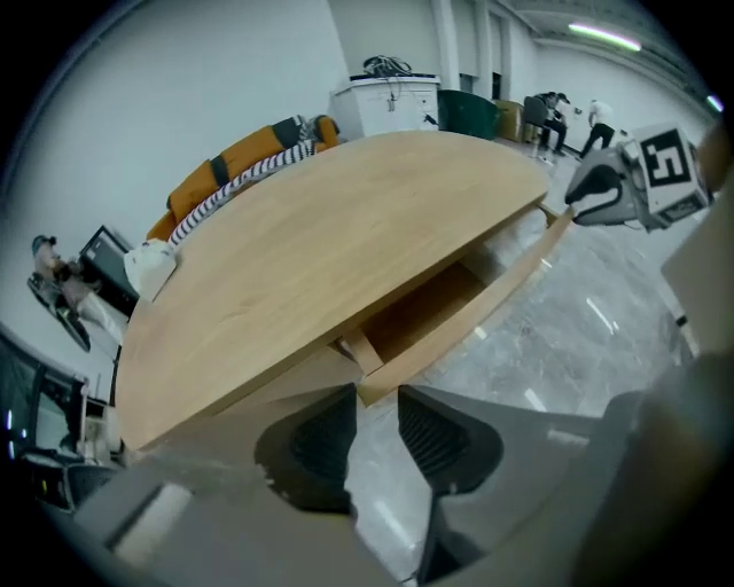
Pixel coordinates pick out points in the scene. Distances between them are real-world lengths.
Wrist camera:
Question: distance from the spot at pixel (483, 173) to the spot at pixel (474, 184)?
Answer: I'd say 4.5 centimetres.

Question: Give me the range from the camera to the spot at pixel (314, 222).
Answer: Approximately 17.0 centimetres.

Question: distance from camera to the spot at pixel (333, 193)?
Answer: Maybe 20.4 centimetres.

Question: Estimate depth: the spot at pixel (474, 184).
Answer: Depth: 16.3 centimetres.

